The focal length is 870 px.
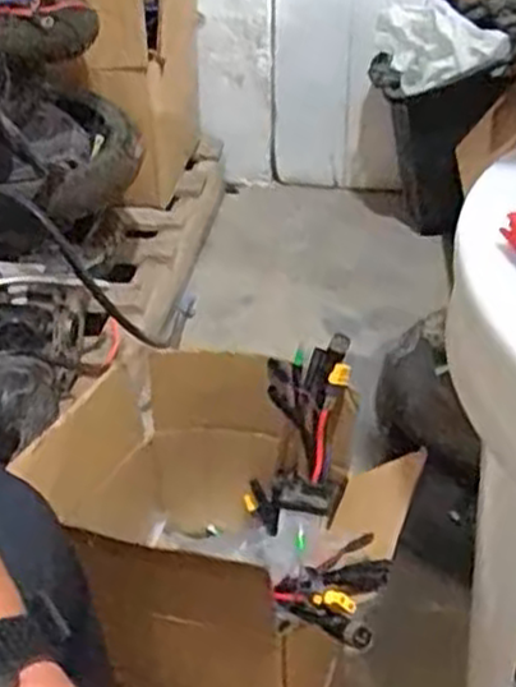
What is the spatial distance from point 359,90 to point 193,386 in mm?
937

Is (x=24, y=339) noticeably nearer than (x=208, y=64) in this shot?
Yes

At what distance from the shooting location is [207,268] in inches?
60.14

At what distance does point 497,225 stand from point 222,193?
1.262m

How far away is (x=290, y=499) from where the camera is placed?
2.153 ft

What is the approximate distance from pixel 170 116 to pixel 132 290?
33.3 cm

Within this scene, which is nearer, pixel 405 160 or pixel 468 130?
pixel 468 130

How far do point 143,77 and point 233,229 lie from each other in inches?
14.31

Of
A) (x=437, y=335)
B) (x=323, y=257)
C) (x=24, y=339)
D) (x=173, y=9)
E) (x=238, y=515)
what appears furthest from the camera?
(x=323, y=257)

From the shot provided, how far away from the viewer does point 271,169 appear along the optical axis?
1.717m

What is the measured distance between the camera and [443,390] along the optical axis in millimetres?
1146

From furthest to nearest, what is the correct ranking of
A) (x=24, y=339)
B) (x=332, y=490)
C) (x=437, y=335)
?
(x=437, y=335) > (x=24, y=339) > (x=332, y=490)

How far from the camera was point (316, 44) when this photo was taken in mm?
1541

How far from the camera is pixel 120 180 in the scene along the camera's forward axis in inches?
45.32

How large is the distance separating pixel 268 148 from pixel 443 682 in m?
1.099

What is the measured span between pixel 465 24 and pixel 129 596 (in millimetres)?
1127

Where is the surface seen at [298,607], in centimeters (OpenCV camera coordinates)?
(2.7, 17.2, 57.5)

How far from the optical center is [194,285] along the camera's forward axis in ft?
4.860

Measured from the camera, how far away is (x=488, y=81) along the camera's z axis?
1.307 m

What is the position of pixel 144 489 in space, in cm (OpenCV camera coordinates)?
(-10.3, 13.3, 80.7)

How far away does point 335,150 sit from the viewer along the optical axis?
1.668 metres

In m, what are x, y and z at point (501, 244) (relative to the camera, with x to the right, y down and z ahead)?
(0.139, -0.057, 0.490)

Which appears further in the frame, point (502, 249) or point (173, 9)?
point (173, 9)
